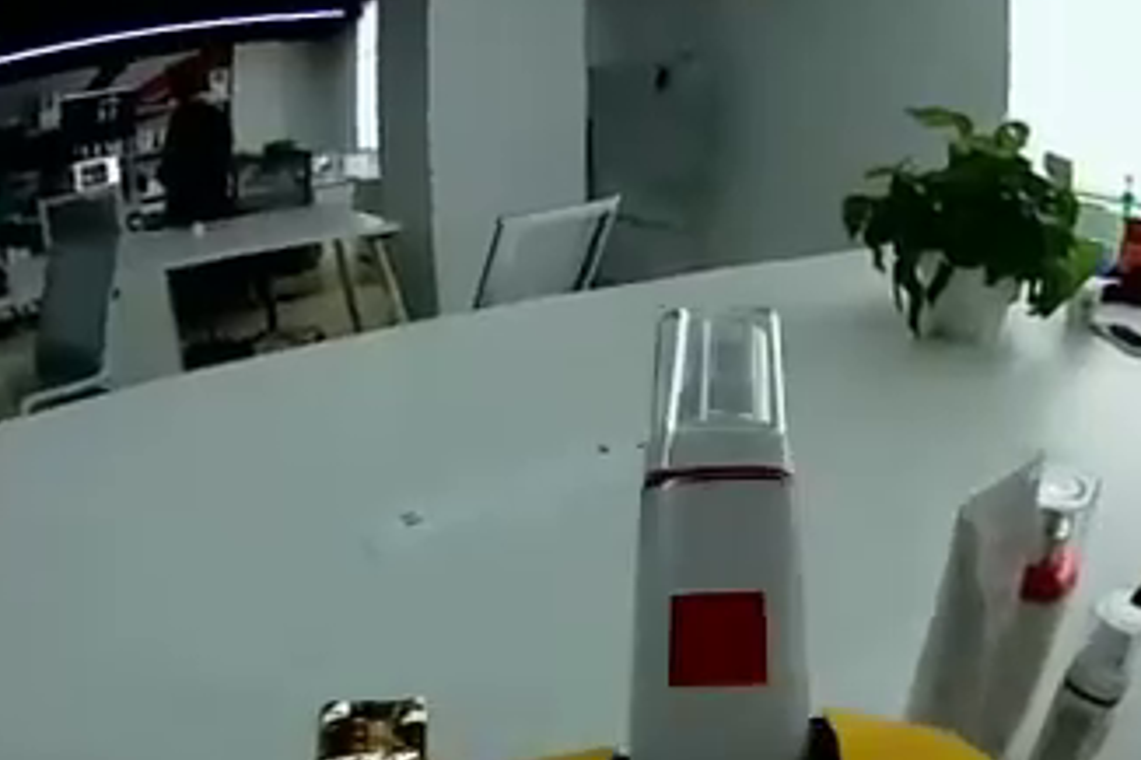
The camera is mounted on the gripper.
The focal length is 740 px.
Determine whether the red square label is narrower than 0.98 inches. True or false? true
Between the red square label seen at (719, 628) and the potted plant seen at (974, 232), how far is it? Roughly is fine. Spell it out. thirty-eight inches
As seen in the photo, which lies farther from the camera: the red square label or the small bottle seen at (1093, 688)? the small bottle
